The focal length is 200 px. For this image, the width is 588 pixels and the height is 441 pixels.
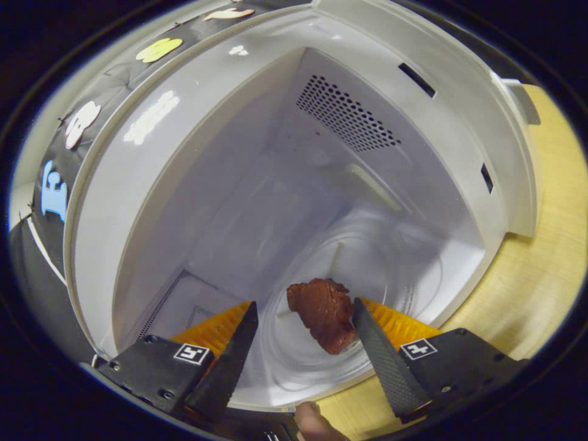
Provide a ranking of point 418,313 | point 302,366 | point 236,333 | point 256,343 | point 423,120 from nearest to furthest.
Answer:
point 423,120, point 236,333, point 418,313, point 302,366, point 256,343

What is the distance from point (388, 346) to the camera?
7.1cm

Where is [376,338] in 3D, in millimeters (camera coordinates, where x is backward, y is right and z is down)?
(-86, 47, 76)

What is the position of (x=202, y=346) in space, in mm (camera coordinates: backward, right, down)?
(-73, -47, 73)

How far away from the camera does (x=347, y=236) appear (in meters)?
0.27

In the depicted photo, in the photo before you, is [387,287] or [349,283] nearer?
[387,287]

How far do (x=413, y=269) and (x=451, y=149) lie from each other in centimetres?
13.4

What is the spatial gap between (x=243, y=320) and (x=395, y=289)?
141 millimetres

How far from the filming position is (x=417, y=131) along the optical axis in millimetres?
66

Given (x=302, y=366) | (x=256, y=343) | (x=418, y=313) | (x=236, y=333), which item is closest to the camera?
(x=236, y=333)

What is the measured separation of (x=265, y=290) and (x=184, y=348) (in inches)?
11.58

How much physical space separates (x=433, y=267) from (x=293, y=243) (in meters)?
0.25

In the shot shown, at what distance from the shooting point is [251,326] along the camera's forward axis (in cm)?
12.3

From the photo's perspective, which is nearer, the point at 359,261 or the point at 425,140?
the point at 425,140

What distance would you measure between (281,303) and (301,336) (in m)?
0.09

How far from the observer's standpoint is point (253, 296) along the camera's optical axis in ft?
1.09

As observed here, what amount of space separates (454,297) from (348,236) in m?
0.18

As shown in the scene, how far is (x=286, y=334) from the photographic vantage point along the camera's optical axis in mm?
229

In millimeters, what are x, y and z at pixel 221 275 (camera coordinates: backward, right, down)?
(-314, -126, 109)

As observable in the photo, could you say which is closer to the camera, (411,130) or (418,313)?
(411,130)

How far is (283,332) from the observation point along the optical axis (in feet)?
0.77

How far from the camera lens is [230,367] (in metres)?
0.07

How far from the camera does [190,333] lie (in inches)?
3.31
